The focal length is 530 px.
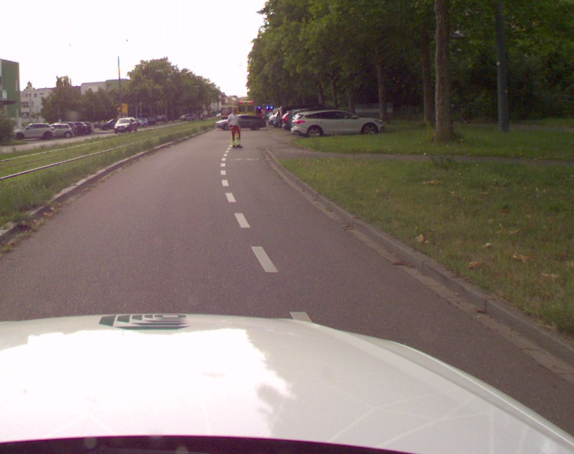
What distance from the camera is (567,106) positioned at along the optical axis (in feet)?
106

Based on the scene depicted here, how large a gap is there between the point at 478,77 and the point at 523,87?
2.35 m

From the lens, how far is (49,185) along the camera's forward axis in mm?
9646

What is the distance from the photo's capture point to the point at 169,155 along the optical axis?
19.2 metres

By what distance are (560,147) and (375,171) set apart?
7.54 m

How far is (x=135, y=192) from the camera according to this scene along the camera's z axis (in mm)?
9994

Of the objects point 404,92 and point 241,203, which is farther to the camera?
point 404,92

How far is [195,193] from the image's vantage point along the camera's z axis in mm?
9949

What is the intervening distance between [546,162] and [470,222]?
658 cm

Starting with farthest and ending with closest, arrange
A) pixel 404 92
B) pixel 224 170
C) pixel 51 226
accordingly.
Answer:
pixel 404 92
pixel 224 170
pixel 51 226

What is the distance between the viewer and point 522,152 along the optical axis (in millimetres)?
15258

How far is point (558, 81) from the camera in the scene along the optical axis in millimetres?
36345

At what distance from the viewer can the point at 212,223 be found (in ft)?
24.6

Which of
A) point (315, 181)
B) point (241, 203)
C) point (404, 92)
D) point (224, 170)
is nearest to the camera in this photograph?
point (241, 203)

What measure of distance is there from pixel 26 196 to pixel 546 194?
7576 millimetres

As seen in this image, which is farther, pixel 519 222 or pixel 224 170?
pixel 224 170

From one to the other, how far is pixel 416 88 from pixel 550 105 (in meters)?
23.1

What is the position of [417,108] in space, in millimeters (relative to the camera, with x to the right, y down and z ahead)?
(11872, -11414, 55758)

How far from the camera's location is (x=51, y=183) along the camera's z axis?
9.86 meters

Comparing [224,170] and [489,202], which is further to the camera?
[224,170]

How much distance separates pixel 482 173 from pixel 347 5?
1793 cm

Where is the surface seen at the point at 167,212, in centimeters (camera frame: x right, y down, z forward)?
(-185, -17, 815)

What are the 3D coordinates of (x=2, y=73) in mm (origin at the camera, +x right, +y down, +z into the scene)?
(-33832, -17367, 56148)
